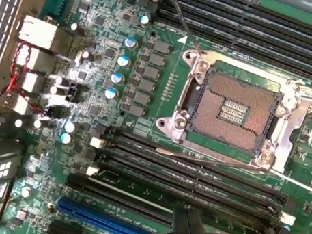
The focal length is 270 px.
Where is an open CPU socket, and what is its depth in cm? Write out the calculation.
Pixel: (235, 109)
Edge pixels: (182, 91), (290, 134)
Size in the image = sqrt((290 - 182)^2 + (134 - 91)^2) = 116 px
Physical size ≈ 8.5 cm
Depth = focal length * physical size / size in the image = 270 * 8.5 / 116 = 19.8 cm
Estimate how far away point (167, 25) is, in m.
0.208
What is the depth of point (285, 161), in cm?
19.1
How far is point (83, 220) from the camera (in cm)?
20.5
